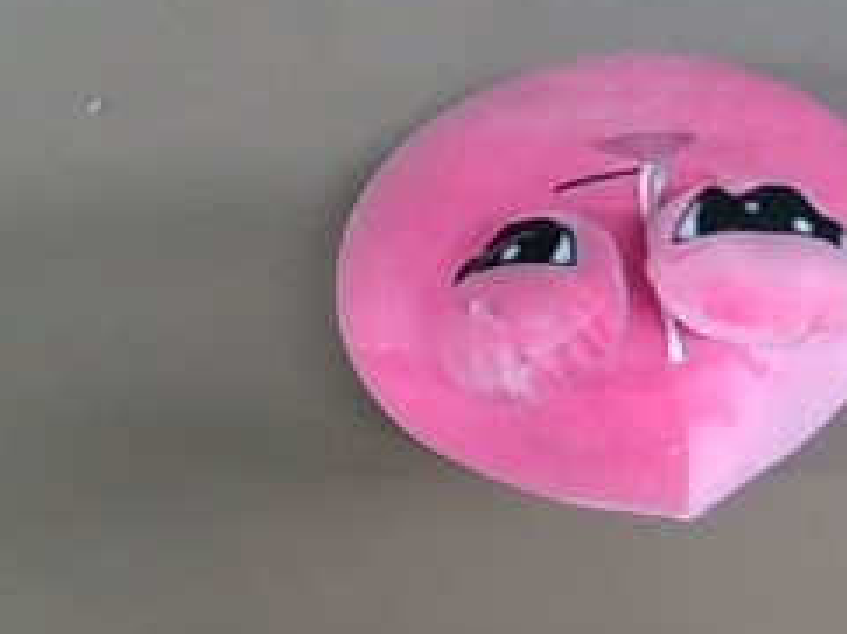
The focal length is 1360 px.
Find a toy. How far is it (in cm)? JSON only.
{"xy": [624, 278], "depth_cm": 35.4}
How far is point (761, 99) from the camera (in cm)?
43.4
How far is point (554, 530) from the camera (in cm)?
54.3
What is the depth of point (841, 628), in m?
0.547
